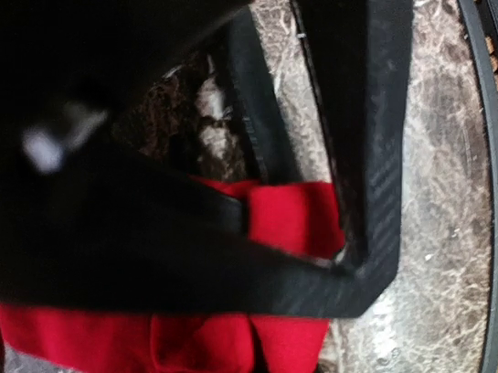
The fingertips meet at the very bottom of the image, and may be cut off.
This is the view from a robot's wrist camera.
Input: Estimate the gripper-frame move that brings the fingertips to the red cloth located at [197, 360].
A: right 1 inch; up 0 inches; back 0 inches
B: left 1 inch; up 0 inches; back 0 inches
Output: B
